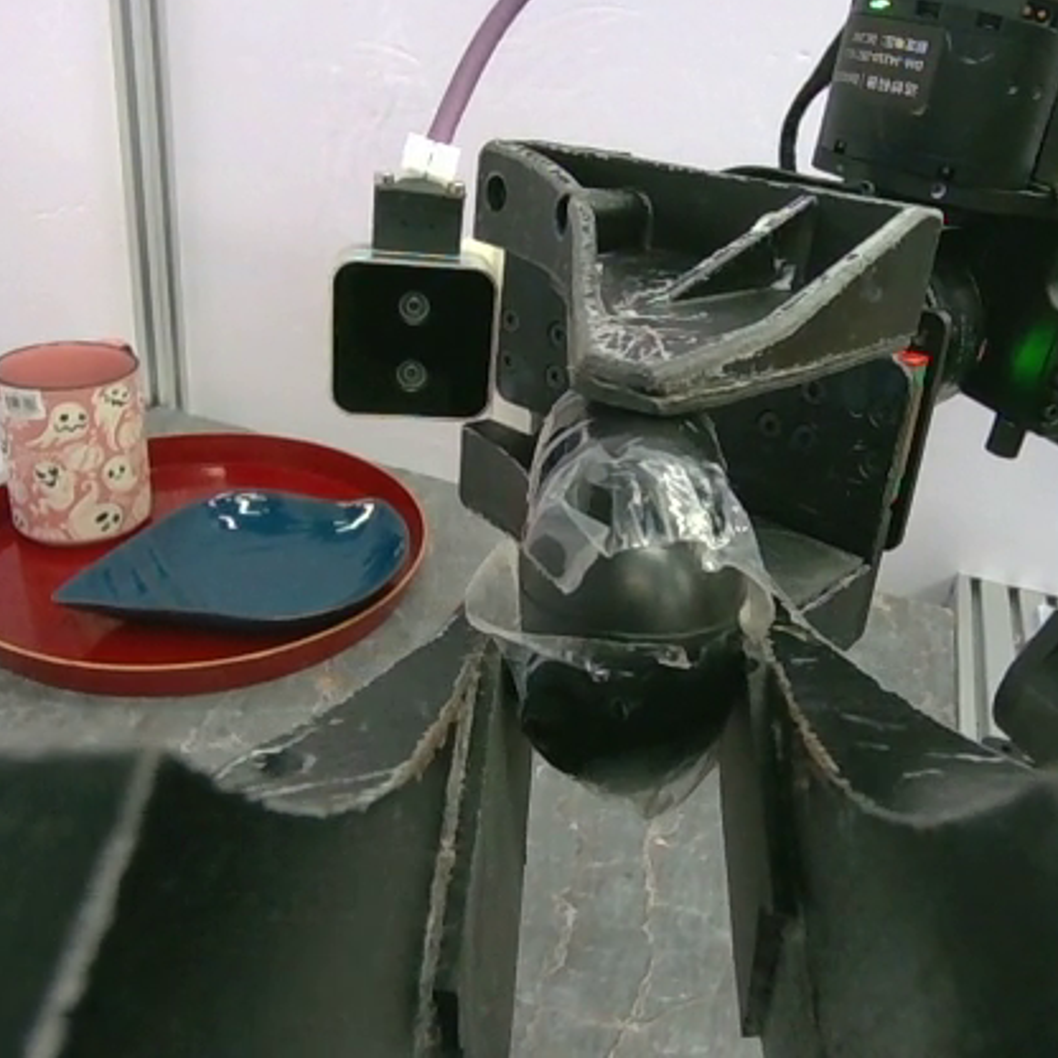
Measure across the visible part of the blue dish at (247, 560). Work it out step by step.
Actual size ≈ 18.7 cm
Opposite edges: (97, 560), (405, 560)
Size in the image = 405 - 97 = 308 px
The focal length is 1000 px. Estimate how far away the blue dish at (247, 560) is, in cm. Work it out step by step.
Depth = focal length * actual size / size in the image = 1000 * 18.7 / 308 = 60.7 cm
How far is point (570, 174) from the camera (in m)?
0.207
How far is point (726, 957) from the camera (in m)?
0.453
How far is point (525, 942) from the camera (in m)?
0.446
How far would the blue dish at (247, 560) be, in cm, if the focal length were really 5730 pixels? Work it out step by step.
Depth = focal length * actual size / size in the image = 5730 * 18.7 / 308 = 347.9 cm
